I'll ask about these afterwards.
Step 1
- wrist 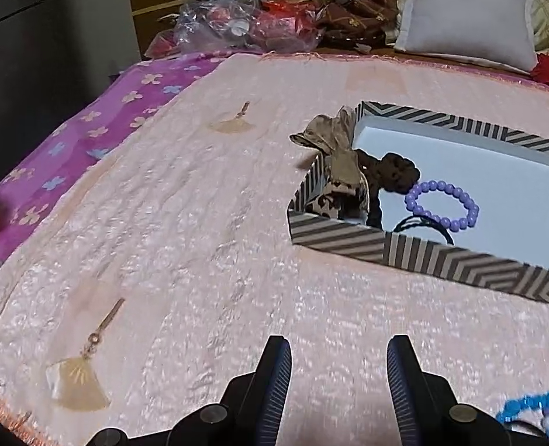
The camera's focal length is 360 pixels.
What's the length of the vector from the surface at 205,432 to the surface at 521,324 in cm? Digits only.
23.7
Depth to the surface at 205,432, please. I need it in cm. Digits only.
7.2
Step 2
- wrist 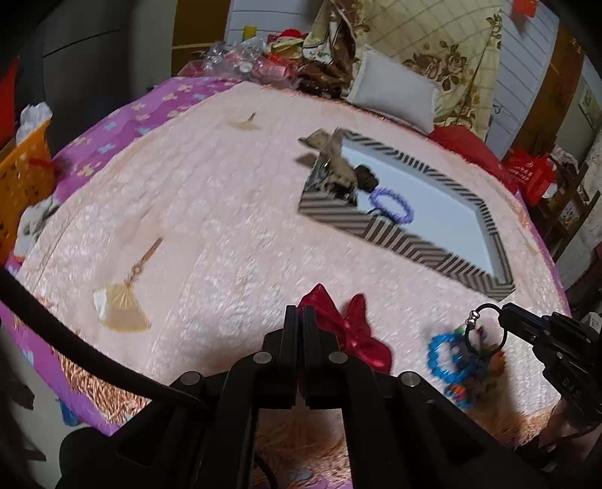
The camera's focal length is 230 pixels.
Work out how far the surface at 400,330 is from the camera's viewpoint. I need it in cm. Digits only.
19.9
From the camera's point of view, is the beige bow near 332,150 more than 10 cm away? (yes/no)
Yes
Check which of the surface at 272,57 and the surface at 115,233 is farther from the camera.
surface at 272,57
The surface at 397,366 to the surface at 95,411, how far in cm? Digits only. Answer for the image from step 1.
21.8
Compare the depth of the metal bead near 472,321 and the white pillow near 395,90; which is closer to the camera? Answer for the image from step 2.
metal bead
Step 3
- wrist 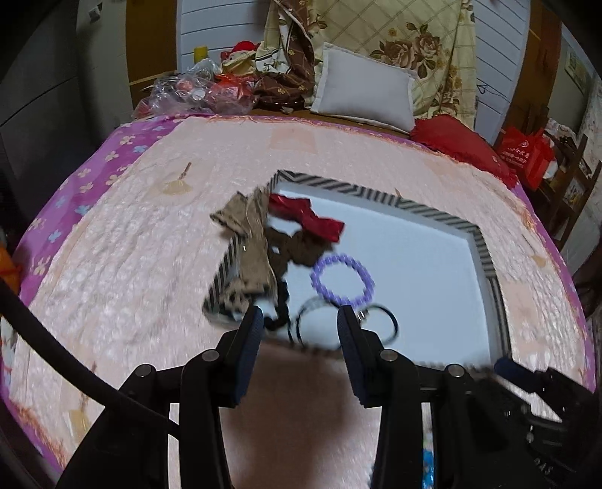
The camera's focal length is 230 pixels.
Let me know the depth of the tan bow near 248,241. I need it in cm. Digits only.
21.3
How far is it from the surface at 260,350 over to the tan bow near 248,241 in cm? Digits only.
10.2
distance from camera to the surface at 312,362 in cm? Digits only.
19.3
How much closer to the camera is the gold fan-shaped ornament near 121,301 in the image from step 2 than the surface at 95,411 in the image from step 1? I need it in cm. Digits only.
5.1
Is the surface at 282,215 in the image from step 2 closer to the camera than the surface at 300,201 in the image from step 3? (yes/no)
Yes
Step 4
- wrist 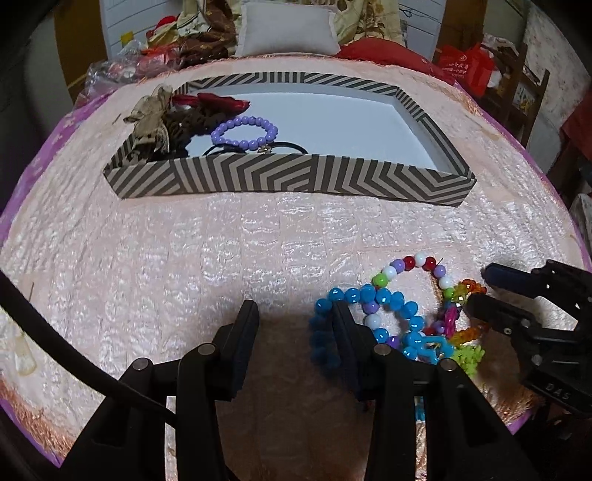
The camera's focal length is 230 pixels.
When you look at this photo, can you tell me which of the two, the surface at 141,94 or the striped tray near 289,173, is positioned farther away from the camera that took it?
surface at 141,94
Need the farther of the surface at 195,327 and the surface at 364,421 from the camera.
surface at 195,327
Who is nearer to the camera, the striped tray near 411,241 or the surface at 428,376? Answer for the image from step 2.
surface at 428,376
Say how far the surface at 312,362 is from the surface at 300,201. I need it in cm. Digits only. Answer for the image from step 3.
20.1
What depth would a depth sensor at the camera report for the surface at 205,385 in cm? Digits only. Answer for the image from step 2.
6.9
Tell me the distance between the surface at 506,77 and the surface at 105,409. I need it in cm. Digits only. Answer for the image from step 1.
82.5
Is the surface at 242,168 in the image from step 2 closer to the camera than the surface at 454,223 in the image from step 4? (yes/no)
No
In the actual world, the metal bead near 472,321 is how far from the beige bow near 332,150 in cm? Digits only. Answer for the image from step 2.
25.7
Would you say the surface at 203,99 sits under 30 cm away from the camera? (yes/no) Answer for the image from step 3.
No
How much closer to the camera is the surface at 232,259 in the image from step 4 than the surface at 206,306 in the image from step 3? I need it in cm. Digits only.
3.7
